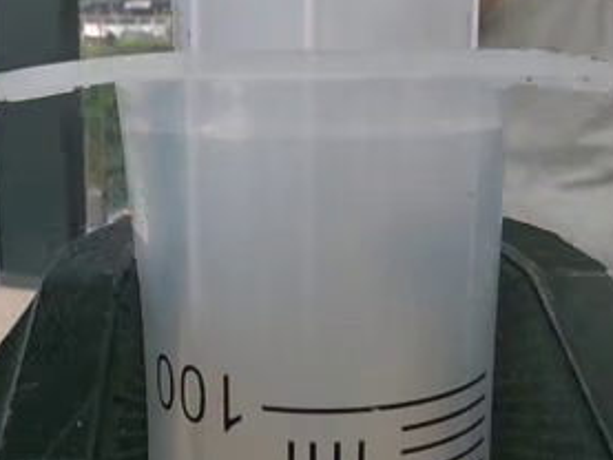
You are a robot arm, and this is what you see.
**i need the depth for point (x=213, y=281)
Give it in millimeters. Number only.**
75

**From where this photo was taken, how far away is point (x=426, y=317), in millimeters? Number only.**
76

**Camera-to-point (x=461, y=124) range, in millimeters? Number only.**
75

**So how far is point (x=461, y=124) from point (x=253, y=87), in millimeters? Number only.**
18

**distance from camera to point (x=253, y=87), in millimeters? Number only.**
72

